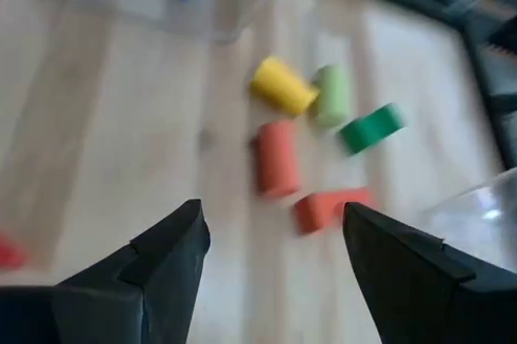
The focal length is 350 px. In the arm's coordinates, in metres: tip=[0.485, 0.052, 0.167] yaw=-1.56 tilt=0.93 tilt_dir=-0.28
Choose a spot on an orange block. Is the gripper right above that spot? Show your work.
Orange block: pixel (320, 206)
Spot straight below the gripper: (175, 289)
Offset right in the image ≈ 0.106 m
Offset up in the image ≈ 0.066 m
Image right, in the arm's axes = (cos(yaw), sin(yaw)) = (cos(-1.56), sin(-1.56)) = (0.011, -1.000)
Image up, in the arm's axes = (-sin(yaw), cos(yaw)) = (1.000, 0.011)
Move = offset right * image right + offset up * image up = 0.106 * (0.011, -1.000) + 0.066 * (1.000, 0.011) = (0.067, -0.105) m
Goal = tip + move = (0.485, 0.052) + (0.067, -0.105) = (0.552, -0.053) m
Length of the move = sqrt(0.067^2 + (-0.105)^2) = 0.125 m
Lined up (within 0.02 m)? 0.125 >= 0.02, so no
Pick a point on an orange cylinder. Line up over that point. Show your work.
Orange cylinder: pixel (278, 166)
Spot straight below the gripper: (175, 289)
Offset right in the image ≈ 0.071 m
Offset up in the image ≈ 0.098 m
Image right, in the arm's axes = (cos(yaw), sin(yaw)) = (cos(-1.56), sin(-1.56)) = (0.011, -1.000)
Image up, in the arm's axes = (-sin(yaw), cos(yaw)) = (1.000, 0.011)
Move = offset right * image right + offset up * image up = 0.071 * (0.011, -1.000) + 0.098 * (1.000, 0.011) = (0.099, -0.070) m
Goal = tip + move = (0.485, 0.052) + (0.099, -0.070) = (0.584, -0.018) m
Length of the move = sqrt(0.099^2 + (-0.070)^2) = 0.121 m
Lined up before moving (within 0.02 m)? 0.121 >= 0.02, so no
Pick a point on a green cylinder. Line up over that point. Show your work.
Green cylinder: pixel (332, 82)
Spot straight below the gripper: (175, 289)
Offset right in the image ≈ 0.131 m
Offset up in the image ≈ 0.202 m
Image right, in the arm's axes = (cos(yaw), sin(yaw)) = (cos(-1.56), sin(-1.56)) = (0.011, -1.000)
Image up, in the arm's axes = (-sin(yaw), cos(yaw)) = (1.000, 0.011)
Move = offset right * image right + offset up * image up = 0.131 * (0.011, -1.000) + 0.202 * (1.000, 0.011) = (0.203, -0.129) m
Goal = tip + move = (0.485, 0.052) + (0.203, -0.129) = (0.688, -0.077) m
Length of the move = sqrt(0.203^2 + (-0.129)^2) = 0.241 m
Lined up before moving (within 0.02 m)? 0.241 >= 0.02, so no
